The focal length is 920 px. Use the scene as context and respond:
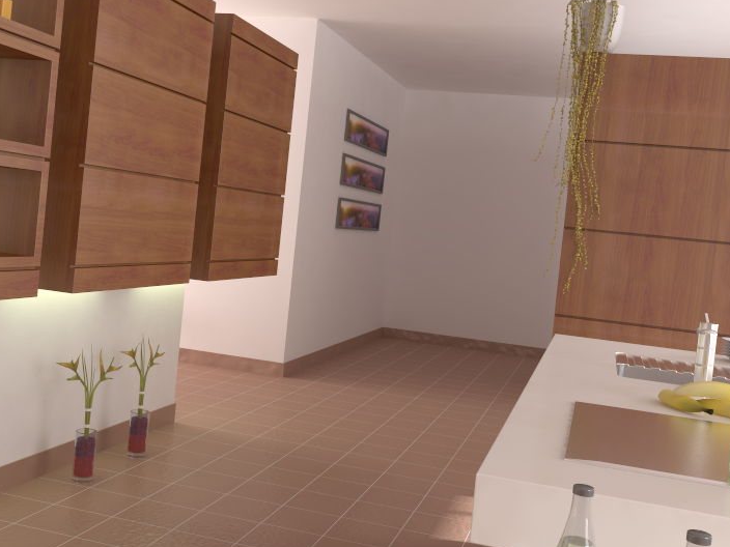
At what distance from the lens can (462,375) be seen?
7.36m

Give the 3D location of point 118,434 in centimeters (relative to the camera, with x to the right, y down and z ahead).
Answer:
(-113, 74, 421)

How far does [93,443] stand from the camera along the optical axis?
3.60m

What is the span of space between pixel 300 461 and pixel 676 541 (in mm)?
3154

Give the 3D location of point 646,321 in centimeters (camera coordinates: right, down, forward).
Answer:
(125, 21, 415)

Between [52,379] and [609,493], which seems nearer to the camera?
[609,493]

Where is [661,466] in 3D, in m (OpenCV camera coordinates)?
(0.46, 0.30, 1.46)

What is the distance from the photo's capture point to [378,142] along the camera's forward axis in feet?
27.2

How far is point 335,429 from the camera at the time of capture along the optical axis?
501 centimetres

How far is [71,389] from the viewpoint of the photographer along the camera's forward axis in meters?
3.78

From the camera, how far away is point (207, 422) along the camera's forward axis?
4847 millimetres

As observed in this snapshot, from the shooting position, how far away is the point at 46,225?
305 cm

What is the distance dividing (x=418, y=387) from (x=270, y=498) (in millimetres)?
2996

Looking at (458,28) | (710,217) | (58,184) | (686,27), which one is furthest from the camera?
(458,28)

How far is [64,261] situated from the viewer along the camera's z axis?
304 cm

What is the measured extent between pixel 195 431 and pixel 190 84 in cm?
183

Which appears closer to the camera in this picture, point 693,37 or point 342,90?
point 693,37

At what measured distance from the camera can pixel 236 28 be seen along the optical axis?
161 inches

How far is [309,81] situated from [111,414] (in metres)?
3.02

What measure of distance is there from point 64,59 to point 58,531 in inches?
62.3

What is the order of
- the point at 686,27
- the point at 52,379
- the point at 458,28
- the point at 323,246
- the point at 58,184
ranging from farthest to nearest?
the point at 323,246
the point at 458,28
the point at 686,27
the point at 52,379
the point at 58,184

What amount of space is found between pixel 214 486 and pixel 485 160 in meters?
5.89

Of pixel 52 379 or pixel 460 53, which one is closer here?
pixel 52 379
